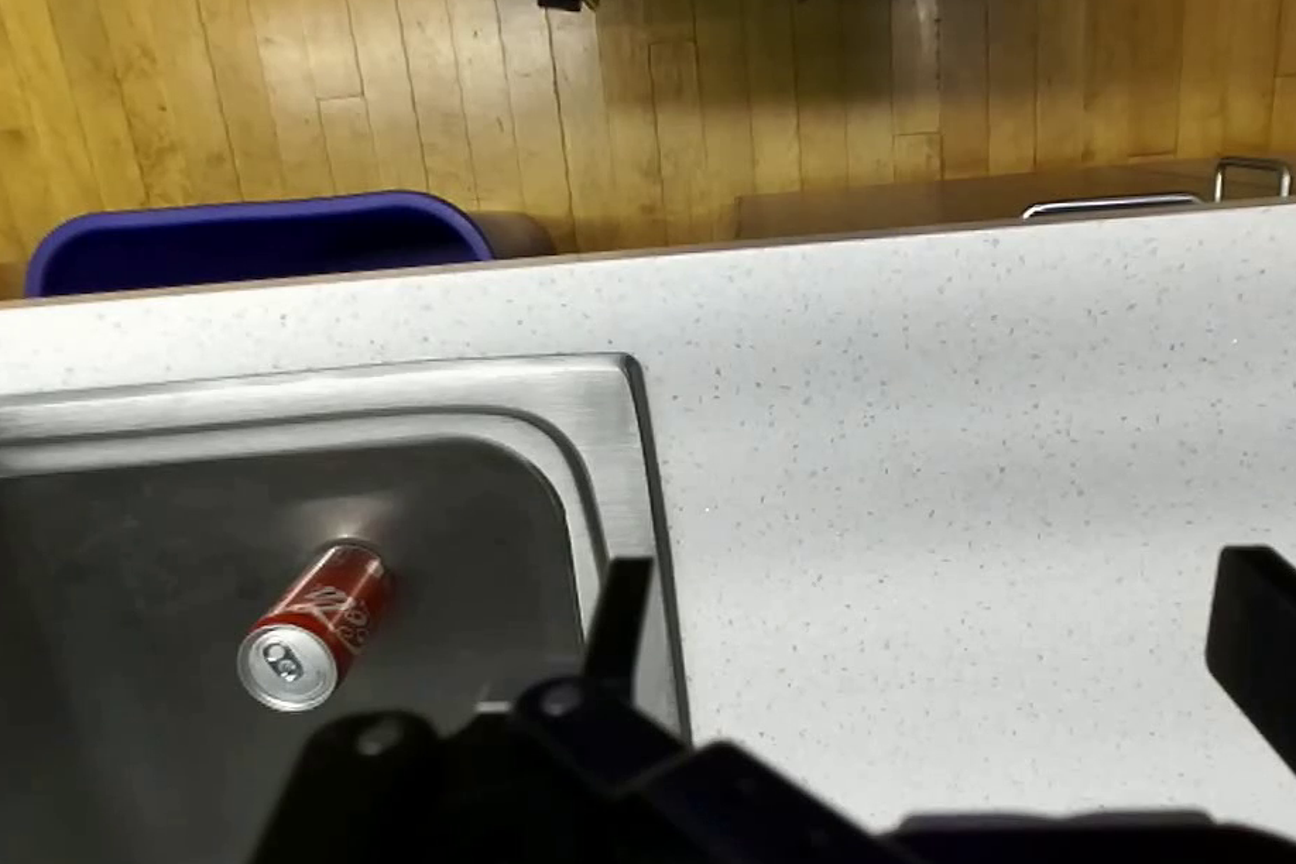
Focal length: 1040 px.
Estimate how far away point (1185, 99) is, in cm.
123.1
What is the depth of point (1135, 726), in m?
0.564
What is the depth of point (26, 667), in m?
0.606
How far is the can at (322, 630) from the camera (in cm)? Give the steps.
Physical size: about 5.2 cm
Edges: (279, 600), (357, 654)
Size in pixels = sqrt((357 - 279)^2 + (654 - 600)^2) = 95 px
Depth = focal length * physical size / size in pixels = 1040 * 5.2 / 95 = 56.9 cm
